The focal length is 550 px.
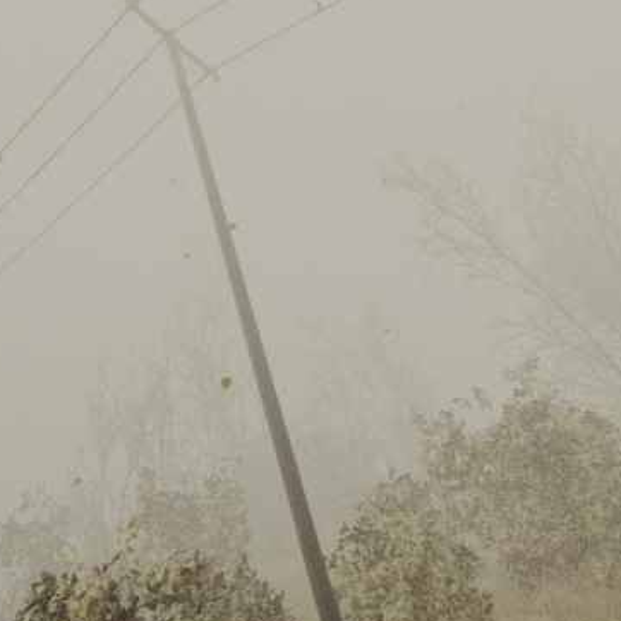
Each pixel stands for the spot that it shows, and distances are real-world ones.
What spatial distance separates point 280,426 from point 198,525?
8.46 m

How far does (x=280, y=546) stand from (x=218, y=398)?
7.19 meters

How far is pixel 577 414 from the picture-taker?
10.6 meters

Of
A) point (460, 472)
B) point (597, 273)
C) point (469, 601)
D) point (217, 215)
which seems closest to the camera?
point (469, 601)

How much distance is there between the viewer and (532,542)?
998cm

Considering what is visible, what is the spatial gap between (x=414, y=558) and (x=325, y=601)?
1365mm

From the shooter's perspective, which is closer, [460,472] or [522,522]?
[522,522]

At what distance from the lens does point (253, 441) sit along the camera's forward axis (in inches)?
994

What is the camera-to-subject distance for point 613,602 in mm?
8774

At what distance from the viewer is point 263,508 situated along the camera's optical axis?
21.3 meters

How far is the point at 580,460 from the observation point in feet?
33.2

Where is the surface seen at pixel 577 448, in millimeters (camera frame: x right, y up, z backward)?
(4384, -2280, -10111)

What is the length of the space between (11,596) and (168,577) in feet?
47.6

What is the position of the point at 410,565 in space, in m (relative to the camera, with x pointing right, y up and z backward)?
(1.28, -3.45, -8.07)

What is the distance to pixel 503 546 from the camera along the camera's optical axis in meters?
10.1

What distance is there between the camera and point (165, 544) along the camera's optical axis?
601 inches

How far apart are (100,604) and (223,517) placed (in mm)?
10127

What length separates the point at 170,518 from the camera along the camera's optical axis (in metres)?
16.1

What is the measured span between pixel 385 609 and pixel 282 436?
8.68 feet

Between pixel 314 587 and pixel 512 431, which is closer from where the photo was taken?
pixel 314 587

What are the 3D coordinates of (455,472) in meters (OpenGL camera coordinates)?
(2.65, -3.05, -11.21)

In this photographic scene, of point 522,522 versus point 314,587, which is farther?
point 522,522

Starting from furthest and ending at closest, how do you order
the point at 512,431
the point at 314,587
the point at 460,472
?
1. the point at 460,472
2. the point at 512,431
3. the point at 314,587
